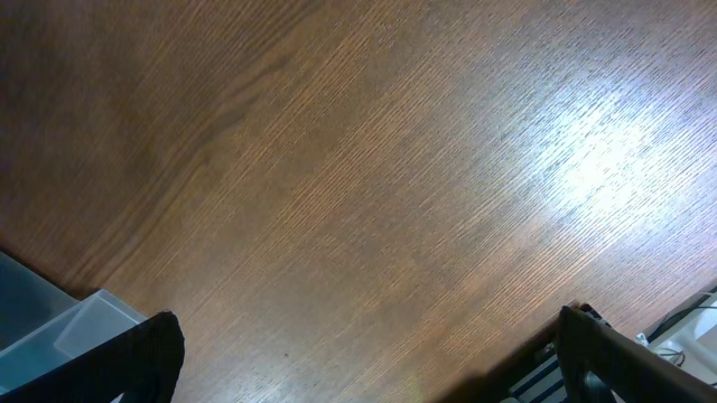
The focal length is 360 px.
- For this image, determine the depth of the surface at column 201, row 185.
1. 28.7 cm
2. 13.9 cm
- 1.
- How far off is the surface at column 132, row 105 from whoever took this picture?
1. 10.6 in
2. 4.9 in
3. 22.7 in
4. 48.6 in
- 1.
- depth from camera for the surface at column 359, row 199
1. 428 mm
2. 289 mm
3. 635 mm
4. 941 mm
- 2.
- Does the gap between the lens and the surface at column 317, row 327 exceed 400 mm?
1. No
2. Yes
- 1.
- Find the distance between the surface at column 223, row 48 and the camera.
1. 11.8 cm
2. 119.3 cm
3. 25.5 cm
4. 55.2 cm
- 3.
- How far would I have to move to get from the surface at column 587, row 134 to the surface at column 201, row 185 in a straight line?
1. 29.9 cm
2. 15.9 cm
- 1.
